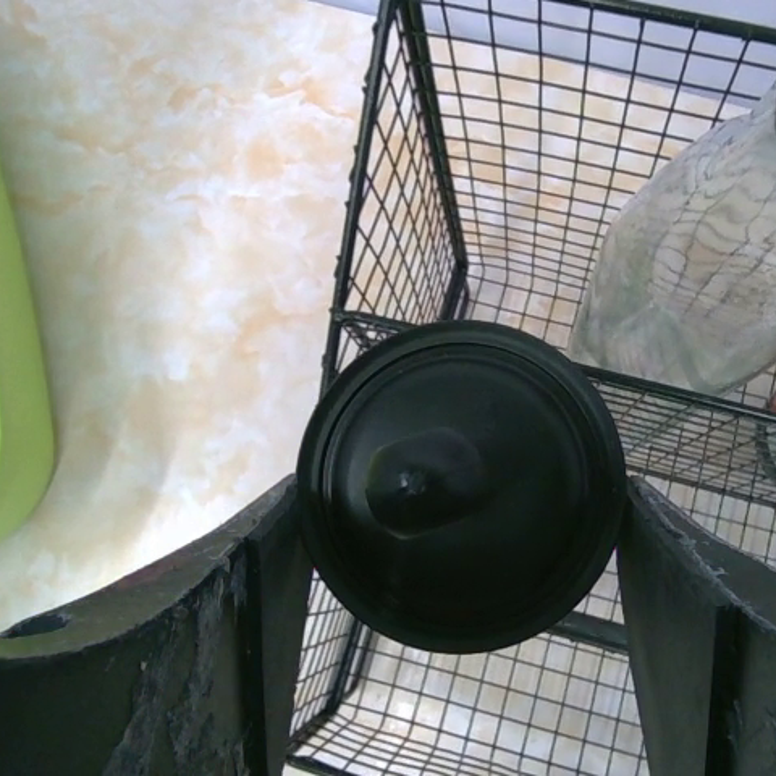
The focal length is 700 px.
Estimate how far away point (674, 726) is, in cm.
10.2
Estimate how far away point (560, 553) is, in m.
0.124
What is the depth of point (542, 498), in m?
0.122
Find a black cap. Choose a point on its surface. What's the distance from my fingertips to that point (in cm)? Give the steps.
Where the fingertips would meet: at (468, 489), depth ≈ 14.9 cm
Black cap: at (459, 469), depth ≈ 11.2 cm
Forward = object depth - fingertip depth = 11.2 - 14.9 = -3.7 cm
Right of the fingertips ≈ 0.0 cm
Down from the fingertips ≈ -0.8 cm
Distance = sqrt(forward^2 + right^2 + down^2) = sqrt((-3.7)^2 + 0.0^2 + (-0.8)^2) = 3.8 cm
